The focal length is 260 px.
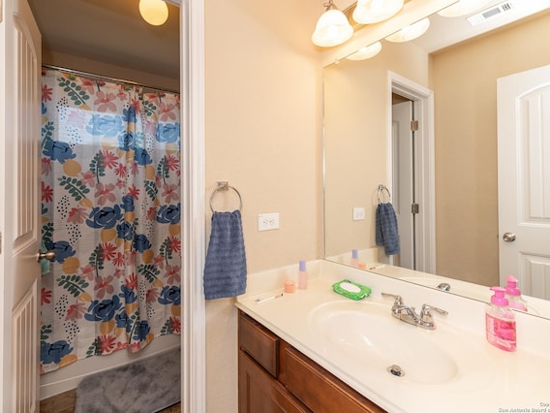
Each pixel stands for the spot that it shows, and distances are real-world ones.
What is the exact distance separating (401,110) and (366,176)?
1.16 ft

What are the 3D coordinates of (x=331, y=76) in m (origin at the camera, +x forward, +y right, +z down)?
(1.46, 0.32, -0.73)

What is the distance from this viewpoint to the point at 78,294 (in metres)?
1.80

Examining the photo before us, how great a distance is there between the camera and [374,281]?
1224 mm

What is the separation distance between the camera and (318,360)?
0.76 m

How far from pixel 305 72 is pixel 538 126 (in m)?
1.01

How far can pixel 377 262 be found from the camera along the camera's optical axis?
1299 millimetres

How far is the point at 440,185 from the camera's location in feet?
3.59

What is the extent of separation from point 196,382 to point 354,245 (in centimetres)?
99

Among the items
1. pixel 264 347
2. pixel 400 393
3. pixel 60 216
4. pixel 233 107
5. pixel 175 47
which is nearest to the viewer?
pixel 400 393

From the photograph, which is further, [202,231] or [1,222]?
[202,231]

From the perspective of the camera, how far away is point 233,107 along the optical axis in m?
1.17

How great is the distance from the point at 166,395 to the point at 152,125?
1.94 m

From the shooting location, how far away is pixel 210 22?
3.62ft

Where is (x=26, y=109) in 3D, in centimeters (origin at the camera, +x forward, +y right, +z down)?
(102, -100, -39)

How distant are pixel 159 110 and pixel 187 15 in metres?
1.14

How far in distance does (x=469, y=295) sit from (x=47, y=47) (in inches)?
123

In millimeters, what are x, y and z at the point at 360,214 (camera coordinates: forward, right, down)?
(1392, 458, 44)

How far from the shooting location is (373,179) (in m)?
1.35

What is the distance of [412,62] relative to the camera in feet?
3.80

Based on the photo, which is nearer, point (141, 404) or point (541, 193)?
point (541, 193)

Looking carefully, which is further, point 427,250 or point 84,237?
point 84,237

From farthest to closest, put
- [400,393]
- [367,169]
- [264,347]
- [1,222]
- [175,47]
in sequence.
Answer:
[175,47] → [367,169] → [264,347] → [1,222] → [400,393]
